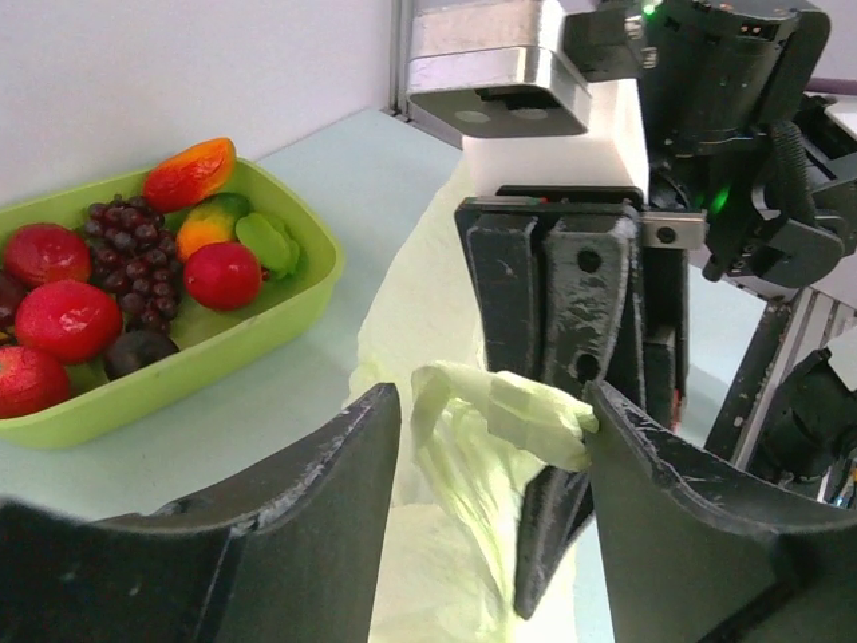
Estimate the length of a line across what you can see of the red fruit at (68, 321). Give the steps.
Actual span ≈ 7.0 cm
Opposite edges: (52, 355), (86, 284)
Span in the image = √((86 - 52)² + (355 - 284)²) = 79 px
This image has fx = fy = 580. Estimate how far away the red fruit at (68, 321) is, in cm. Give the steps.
Distance = focal length · actual span / span in the image = 580 · 7.0 / 79 = 51.4 cm
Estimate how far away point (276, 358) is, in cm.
59.7
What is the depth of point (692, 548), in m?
0.065
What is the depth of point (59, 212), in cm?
60.3
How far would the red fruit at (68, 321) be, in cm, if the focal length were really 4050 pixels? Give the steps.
Distance = focal length · actual span / span in the image = 4050 · 7.0 / 79 = 358.9 cm
